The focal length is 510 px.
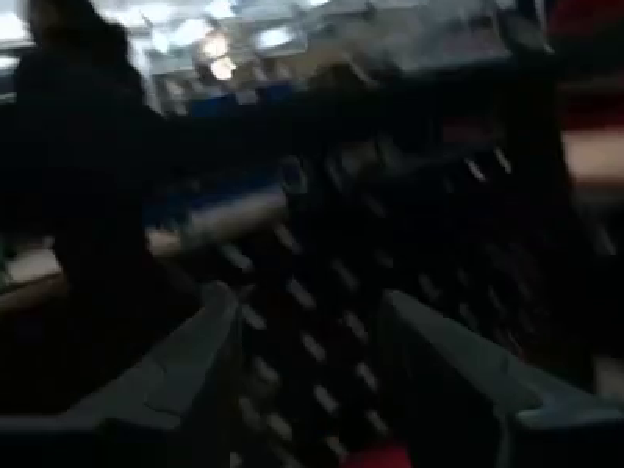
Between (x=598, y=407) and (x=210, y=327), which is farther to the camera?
(x=210, y=327)

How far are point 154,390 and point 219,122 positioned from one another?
95mm

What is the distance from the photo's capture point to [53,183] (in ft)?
0.41

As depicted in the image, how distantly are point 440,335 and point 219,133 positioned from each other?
3.44 inches

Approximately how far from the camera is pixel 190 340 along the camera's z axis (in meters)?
0.08

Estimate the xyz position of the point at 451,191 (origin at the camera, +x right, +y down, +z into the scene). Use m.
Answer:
(0.090, -0.028, 0.340)

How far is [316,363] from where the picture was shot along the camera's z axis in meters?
0.28

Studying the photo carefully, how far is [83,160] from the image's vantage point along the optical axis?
12.5 centimetres

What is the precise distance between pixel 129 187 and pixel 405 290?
0.22 m

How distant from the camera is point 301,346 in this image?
278mm

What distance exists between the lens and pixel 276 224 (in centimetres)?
26.6

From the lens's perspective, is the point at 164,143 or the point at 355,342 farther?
the point at 355,342

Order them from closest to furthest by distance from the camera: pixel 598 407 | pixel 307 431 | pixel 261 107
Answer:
pixel 598 407, pixel 261 107, pixel 307 431

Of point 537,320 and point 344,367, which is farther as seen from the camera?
point 537,320

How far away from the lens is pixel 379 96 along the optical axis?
17.8cm

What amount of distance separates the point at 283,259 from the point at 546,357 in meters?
0.25

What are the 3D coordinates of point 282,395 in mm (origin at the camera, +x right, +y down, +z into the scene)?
(-17, 86, 272)

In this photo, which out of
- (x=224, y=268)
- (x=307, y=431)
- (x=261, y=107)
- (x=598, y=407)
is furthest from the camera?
(x=307, y=431)

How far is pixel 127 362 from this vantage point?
0.738 ft

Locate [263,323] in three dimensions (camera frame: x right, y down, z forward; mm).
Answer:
(-26, 47, 264)

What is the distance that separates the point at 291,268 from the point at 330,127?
0.396ft

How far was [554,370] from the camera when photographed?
413mm

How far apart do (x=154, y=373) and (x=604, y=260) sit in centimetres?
30.5
